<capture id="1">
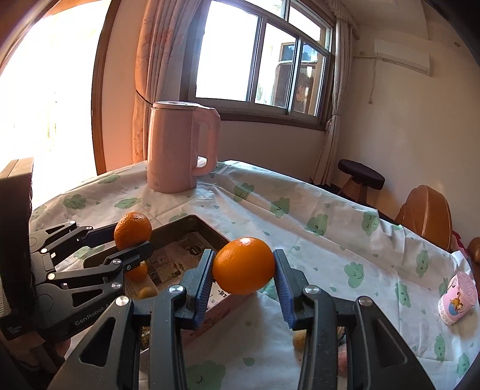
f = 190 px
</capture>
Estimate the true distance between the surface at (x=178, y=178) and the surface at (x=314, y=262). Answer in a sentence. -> The distance separating the surface at (x=178, y=178) and the surface at (x=314, y=262) is roughly 35.1 centimetres.
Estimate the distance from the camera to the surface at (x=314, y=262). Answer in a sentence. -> The distance from the camera to the surface at (x=314, y=262) comes out to 29.4 centimetres.
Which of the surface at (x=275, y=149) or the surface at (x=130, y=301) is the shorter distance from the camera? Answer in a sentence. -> In this photo, of the surface at (x=275, y=149) and the surface at (x=130, y=301), the one closer to the camera is the surface at (x=130, y=301).
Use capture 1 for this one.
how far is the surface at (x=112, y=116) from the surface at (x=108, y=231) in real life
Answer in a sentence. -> The vector from the surface at (x=108, y=231) to the surface at (x=112, y=116) has a length of 97.4 centimetres.
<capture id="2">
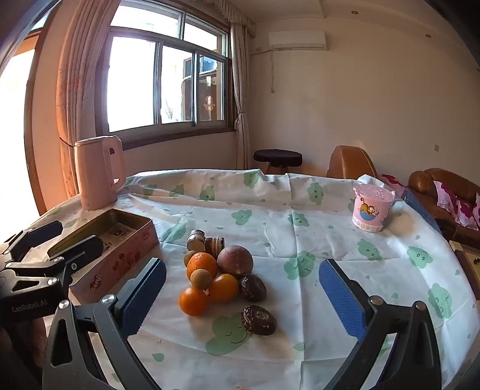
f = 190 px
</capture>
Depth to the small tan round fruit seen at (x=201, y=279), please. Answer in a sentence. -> The distance from the camera to the small tan round fruit seen at (x=201, y=279) is 19.3 centimetres.
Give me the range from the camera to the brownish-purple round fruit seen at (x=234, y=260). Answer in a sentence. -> The estimated depth of the brownish-purple round fruit seen at (x=234, y=260) from the camera is 22.8 centimetres.
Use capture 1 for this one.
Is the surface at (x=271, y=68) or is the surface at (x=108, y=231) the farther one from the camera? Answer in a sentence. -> Of the surface at (x=271, y=68) and the surface at (x=108, y=231), the more distant from the viewpoint is the surface at (x=271, y=68).
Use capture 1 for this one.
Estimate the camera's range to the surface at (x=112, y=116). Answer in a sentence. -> Measured from the camera, the surface at (x=112, y=116) is 73.8 centimetres away.
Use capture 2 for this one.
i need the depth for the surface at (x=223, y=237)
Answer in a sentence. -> The distance from the camera to the surface at (x=223, y=237) comes out to 33.9 centimetres.
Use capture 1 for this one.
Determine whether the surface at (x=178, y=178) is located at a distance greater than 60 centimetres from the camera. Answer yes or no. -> no
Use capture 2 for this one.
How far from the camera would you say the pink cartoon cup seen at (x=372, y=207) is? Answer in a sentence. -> Looking through the camera, the pink cartoon cup seen at (x=372, y=207) is about 31.8 centimetres away.
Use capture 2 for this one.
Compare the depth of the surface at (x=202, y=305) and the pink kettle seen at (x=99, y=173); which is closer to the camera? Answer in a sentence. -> Between the pink kettle seen at (x=99, y=173) and the surface at (x=202, y=305), the nearer to the camera turns out to be the surface at (x=202, y=305).
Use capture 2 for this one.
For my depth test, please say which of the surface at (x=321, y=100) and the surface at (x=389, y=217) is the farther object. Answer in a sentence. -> Of the two, the surface at (x=321, y=100) and the surface at (x=389, y=217), the farther is the surface at (x=321, y=100).
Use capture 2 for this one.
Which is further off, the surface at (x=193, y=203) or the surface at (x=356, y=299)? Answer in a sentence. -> Of the surface at (x=193, y=203) and the surface at (x=356, y=299), the one sitting further away is the surface at (x=193, y=203).
